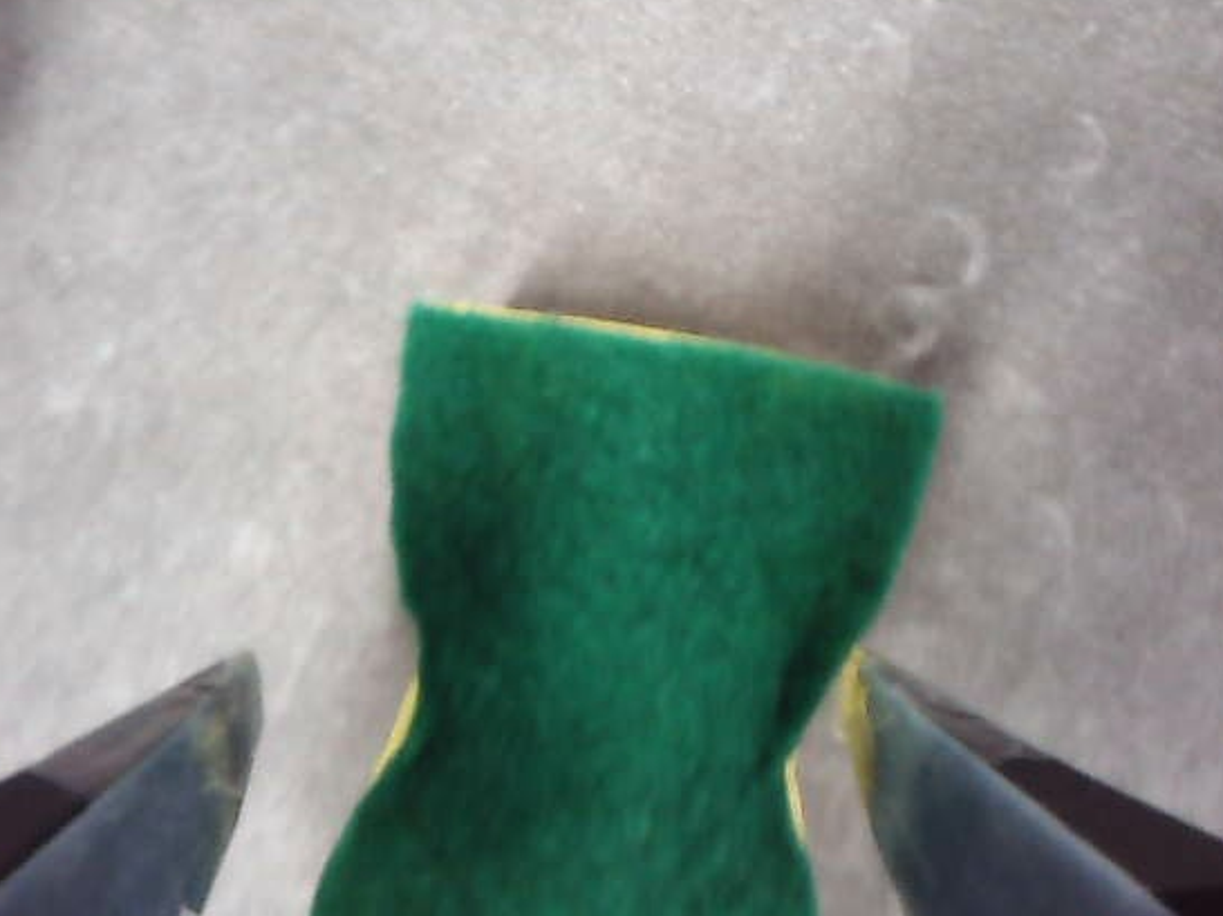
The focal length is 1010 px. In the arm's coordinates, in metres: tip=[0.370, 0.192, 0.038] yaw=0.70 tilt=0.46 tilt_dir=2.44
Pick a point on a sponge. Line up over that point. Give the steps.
Sponge: pixel (655, 525)
Where the gripper would land: (554, 678)
Offset right in the image ≈ 0.013 m
Offset up in the image ≈ 0.020 m
Image right, in the arm's axes = (cos(yaw), sin(yaw)) = (cos(0.70), sin(0.70)) = (0.765, 0.644)
Image up, in the arm's axes = (-sin(yaw), cos(yaw)) = (-0.644, 0.765)
Move = offset right * image right + offset up * image up = 0.013 * (0.765, 0.644) + 0.020 * (-0.644, 0.765) = (-0.003, 0.024) m
Target = tip + move = (0.370, 0.192) + (-0.003, 0.024) = (0.367, 0.216) m
Length of the move = sqrt((-0.003)^2 + 0.024^2) = 0.024 m
Lined up already (within 0.02 m)? 0.024 >= 0.02, so no
